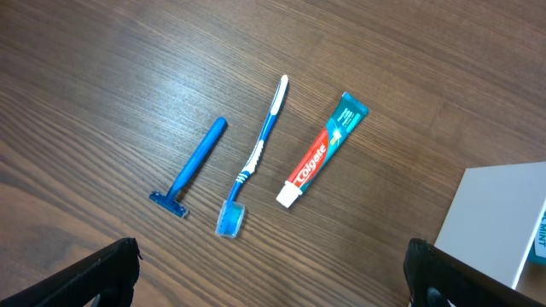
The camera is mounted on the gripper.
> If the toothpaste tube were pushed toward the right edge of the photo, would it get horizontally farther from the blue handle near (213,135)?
yes
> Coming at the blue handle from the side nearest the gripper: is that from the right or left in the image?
right
